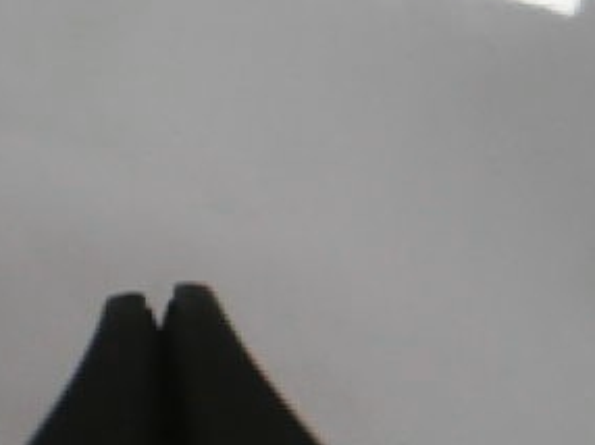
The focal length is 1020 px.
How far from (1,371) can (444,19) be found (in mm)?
107

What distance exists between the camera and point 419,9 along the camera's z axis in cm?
20.2

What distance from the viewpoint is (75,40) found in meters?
0.191

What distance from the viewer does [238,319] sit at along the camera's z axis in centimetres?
19.0

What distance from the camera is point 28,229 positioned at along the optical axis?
186mm

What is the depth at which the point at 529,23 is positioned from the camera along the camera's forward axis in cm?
20.4

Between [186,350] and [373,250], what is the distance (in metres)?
0.100

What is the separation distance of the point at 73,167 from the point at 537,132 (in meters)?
0.089

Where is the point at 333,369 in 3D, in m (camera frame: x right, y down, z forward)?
(0.006, 0.026, 0.193)

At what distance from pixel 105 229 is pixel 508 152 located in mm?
78

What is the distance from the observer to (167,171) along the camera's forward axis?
190 mm

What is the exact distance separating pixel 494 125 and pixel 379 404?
0.057m

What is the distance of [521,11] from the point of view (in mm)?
204

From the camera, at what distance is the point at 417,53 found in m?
0.201

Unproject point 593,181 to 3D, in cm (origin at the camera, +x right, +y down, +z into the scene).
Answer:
(5.5, -0.8, 20.3)

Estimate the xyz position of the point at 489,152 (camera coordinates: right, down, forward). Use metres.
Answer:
(0.036, -0.014, 0.201)

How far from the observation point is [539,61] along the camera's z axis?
20.4cm

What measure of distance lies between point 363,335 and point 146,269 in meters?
0.041
